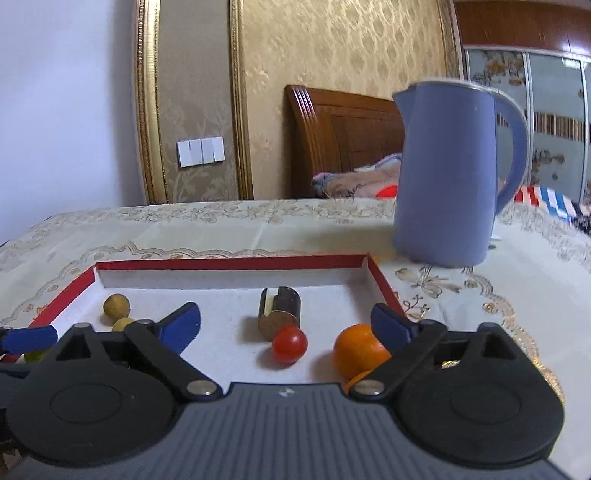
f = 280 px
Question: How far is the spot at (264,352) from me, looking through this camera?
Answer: Roughly 21.1 centimetres

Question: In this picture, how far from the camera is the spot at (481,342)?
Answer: Roughly 6.8 centimetres

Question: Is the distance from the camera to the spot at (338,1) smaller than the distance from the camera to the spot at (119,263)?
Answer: Nope

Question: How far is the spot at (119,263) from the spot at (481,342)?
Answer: Roughly 33.5 centimetres

